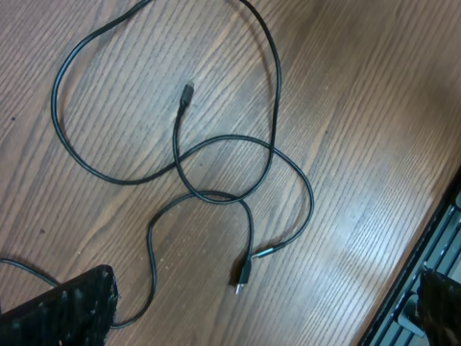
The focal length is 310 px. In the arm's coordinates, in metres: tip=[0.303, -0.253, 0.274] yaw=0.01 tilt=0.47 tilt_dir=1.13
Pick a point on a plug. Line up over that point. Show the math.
Plug: at (242, 279)
Spot straight below the gripper: (219, 193)
Gap right in the image ~ 0.027 m
Gap up in the image ~ -0.102 m
Image right, in the arm's axes = (cos(yaw), sin(yaw)) = (cos(0.01), sin(0.01)) = (1.000, 0.010)
Image up, in the arm's axes = (-sin(yaw), cos(yaw)) = (-0.010, 1.000)
Move = gap right * image right + gap up * image up = 0.027 * (1.000, 0.010) + (-0.102) * (-0.010, 1.000) = (0.028, -0.102) m
New position = tip + move = (0.303, -0.253) + (0.028, -0.102) = (0.331, -0.355) m
Distance to move = sqrt(0.028**2 + (-0.102)**2) = 0.106 m
Lined up before moving (within 0.02 m)? 0.106 >= 0.02, so no
